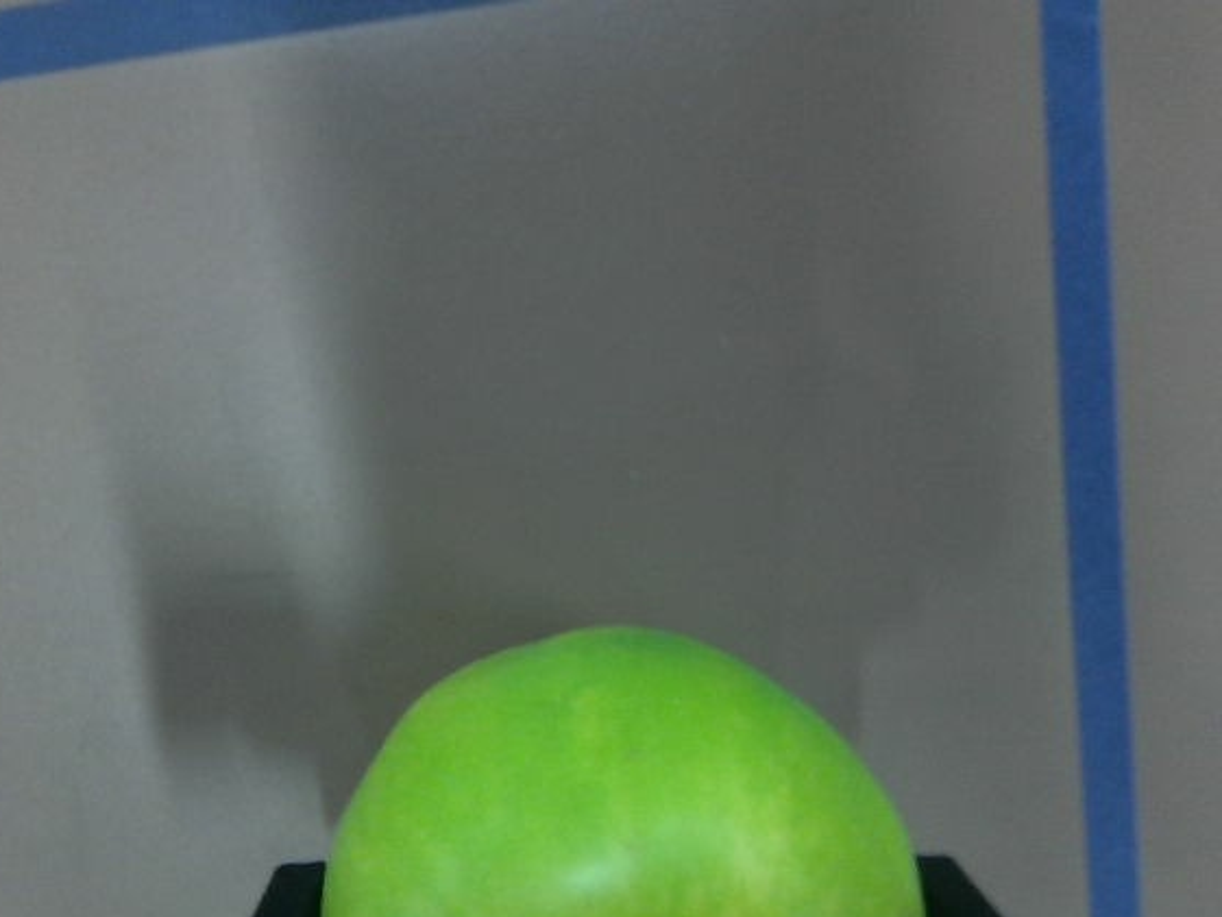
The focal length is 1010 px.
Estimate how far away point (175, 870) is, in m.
0.169
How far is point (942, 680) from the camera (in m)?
0.173
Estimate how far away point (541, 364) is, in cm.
16.3
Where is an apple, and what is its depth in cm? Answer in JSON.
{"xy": [604, 844], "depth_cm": 11.5}
